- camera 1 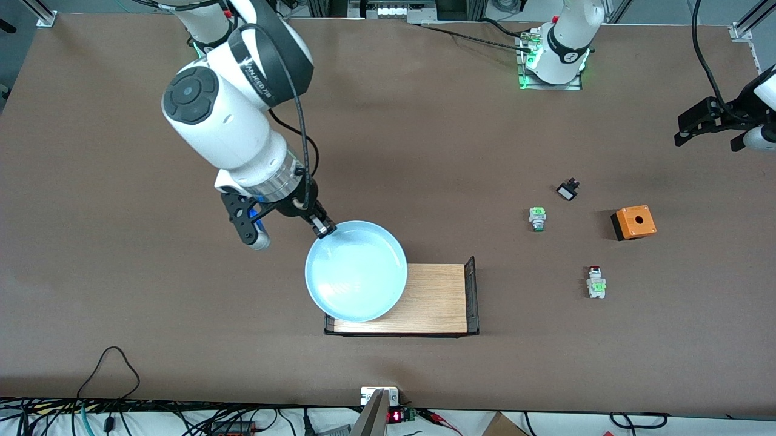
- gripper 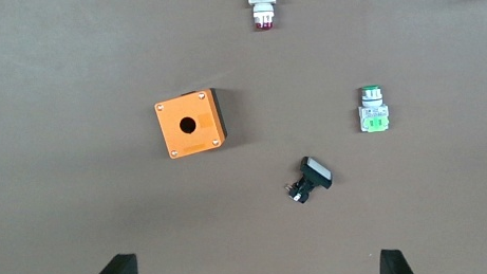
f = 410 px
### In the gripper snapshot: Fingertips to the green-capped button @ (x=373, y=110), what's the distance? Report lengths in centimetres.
43.4 cm

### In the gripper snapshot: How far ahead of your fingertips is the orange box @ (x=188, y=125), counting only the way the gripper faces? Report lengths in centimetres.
37.9 cm

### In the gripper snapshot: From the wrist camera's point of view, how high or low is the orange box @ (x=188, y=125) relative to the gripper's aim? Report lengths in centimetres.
up: 0.4 cm

